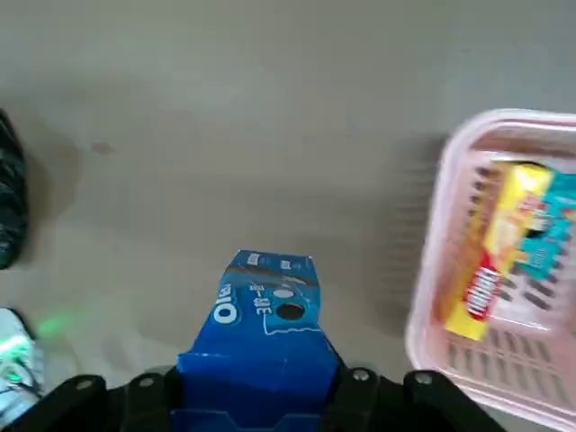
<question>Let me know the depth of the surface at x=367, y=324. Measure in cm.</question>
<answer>53.2 cm.</answer>
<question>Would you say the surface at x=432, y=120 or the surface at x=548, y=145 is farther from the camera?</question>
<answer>The surface at x=432, y=120.</answer>
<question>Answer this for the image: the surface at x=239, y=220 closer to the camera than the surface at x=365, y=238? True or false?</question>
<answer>False.</answer>
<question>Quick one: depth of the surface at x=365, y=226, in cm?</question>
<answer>50.7 cm.</answer>
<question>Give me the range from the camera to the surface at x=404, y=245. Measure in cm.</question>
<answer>48.9 cm.</answer>
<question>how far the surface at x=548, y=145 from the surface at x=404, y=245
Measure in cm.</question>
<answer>20.3 cm.</answer>
